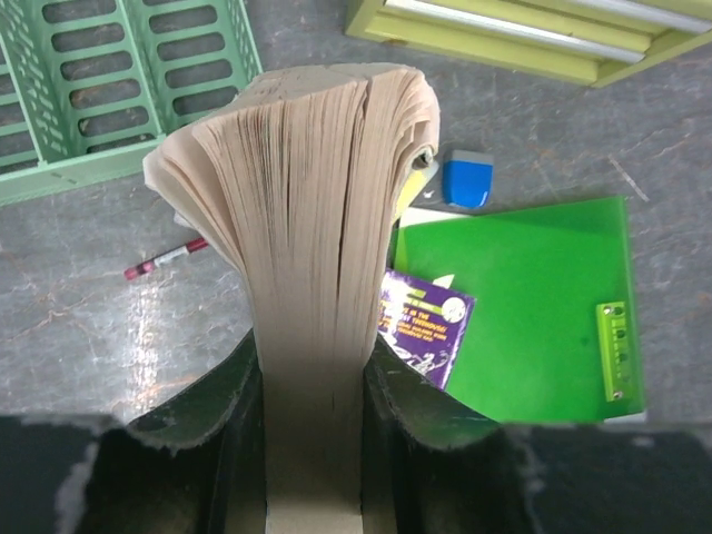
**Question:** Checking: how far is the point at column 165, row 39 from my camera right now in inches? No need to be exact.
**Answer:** 16 inches

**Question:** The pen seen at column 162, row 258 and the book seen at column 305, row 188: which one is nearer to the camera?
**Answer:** the book

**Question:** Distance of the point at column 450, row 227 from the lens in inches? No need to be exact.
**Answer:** 19 inches

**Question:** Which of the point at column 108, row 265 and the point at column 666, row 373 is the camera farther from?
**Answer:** the point at column 666, row 373

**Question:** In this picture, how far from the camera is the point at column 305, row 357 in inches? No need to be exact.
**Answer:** 4 inches

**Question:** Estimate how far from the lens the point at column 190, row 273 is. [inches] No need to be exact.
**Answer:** 17 inches

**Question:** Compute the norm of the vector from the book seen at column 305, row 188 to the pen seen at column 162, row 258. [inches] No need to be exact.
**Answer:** 13 inches

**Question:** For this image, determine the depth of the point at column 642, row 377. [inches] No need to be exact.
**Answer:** 22 inches

